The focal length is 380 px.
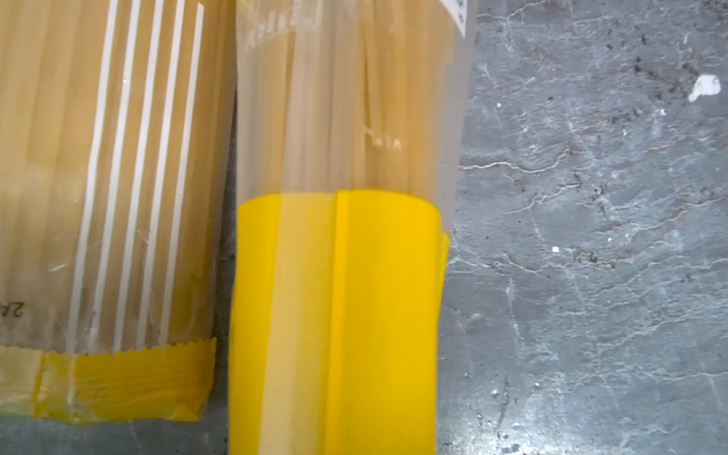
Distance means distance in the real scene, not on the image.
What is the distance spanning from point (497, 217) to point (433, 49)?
0.063 meters

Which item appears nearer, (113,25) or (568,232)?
(113,25)

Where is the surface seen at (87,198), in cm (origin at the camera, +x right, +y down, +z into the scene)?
(-7.5, -0.7, 9.8)

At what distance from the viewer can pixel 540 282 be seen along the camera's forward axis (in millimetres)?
133

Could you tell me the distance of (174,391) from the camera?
100mm

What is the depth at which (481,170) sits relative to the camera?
136 mm

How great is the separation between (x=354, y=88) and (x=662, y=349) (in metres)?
0.133

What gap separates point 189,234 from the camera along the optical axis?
0.107 m

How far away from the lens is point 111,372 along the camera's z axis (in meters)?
0.094

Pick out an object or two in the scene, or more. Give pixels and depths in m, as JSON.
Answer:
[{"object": "PASTATIME floor bag", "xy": [59, 152], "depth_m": 0.099}, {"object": "barcode bag", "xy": [352, 112], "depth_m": 0.077}]

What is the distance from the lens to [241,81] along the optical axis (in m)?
0.090

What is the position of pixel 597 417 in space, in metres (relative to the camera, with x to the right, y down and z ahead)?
(0.076, 0.059, 0.129)

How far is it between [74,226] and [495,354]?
0.131 m

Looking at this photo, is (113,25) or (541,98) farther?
(541,98)

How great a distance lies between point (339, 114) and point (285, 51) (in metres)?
0.021

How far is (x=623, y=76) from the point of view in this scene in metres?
0.145

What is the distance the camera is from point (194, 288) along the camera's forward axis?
10.8cm

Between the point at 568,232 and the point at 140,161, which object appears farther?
the point at 568,232
